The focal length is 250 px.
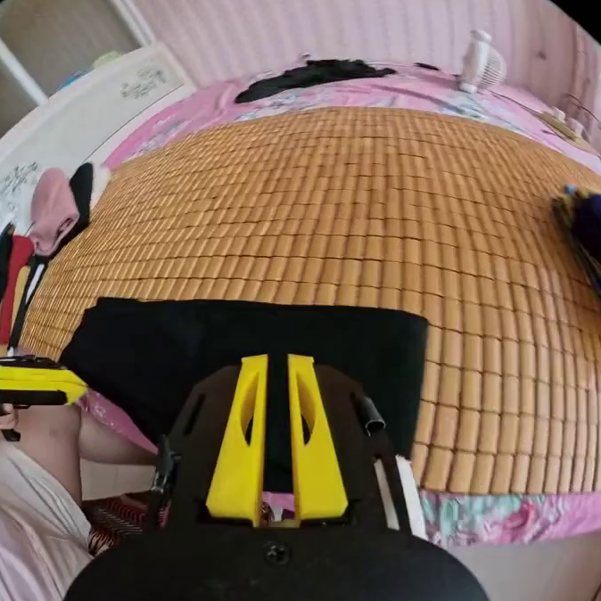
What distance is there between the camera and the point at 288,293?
39.9 centimetres

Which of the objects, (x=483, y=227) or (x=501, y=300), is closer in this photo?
(x=501, y=300)

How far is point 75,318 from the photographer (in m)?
0.515

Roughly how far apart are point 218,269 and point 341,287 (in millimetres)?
236

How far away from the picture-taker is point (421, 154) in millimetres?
554

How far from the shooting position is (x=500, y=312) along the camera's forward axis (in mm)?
313

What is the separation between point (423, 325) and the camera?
31.9 cm

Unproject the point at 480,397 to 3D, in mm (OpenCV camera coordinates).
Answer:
(238, 111, 262)

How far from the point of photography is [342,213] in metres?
0.479

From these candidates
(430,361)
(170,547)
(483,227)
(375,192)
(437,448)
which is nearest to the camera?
(170,547)

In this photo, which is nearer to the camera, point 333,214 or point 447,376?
point 447,376

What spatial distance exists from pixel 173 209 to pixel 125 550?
0.747m

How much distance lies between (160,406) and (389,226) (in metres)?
0.494

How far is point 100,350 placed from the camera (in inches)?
16.17

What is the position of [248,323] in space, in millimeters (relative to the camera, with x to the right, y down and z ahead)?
(-79, 33, 373)

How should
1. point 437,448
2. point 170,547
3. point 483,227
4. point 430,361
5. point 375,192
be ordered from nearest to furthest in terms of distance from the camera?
1. point 170,547
2. point 437,448
3. point 430,361
4. point 483,227
5. point 375,192

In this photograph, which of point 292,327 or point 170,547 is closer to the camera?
point 170,547

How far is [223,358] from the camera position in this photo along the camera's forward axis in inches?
13.67

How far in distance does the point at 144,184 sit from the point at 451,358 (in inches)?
42.45

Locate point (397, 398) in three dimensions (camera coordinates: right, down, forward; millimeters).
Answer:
(119, 112, 273)

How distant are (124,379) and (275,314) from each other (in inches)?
11.99

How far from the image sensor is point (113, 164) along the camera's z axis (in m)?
1.173

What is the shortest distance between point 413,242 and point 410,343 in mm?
191
